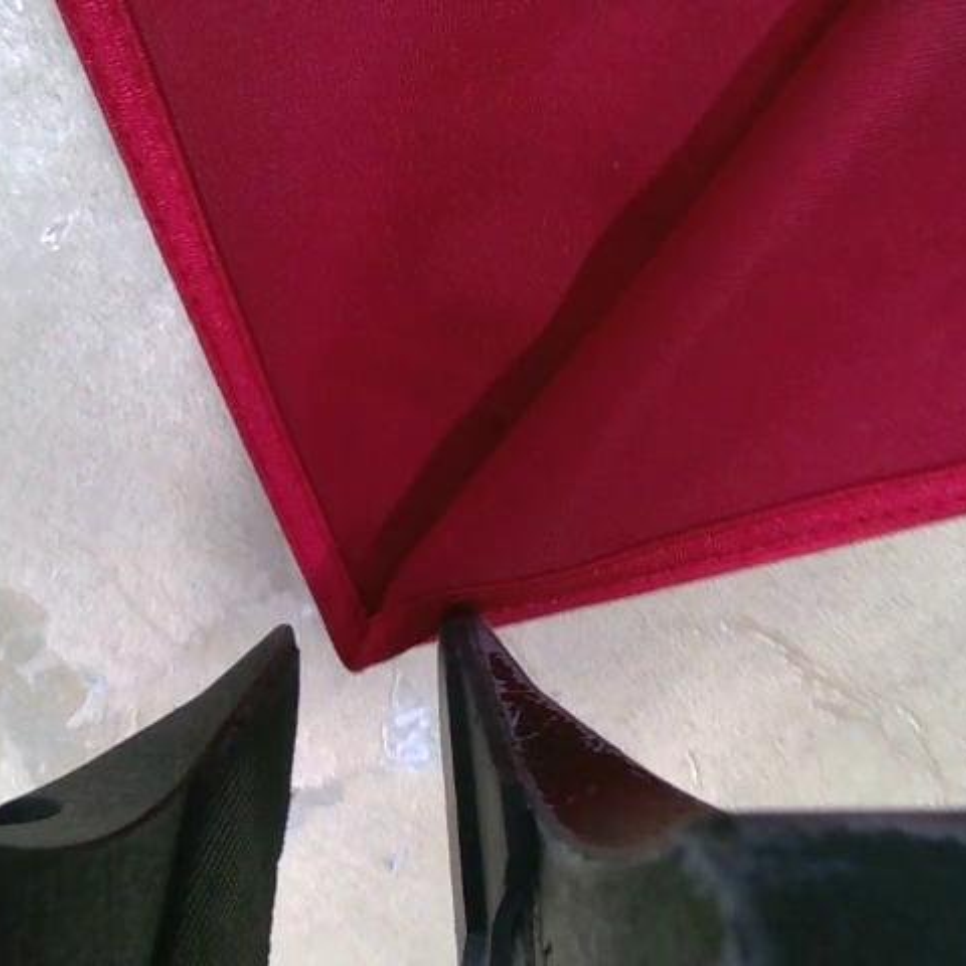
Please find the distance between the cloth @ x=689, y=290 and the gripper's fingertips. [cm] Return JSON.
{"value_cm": 7.5}
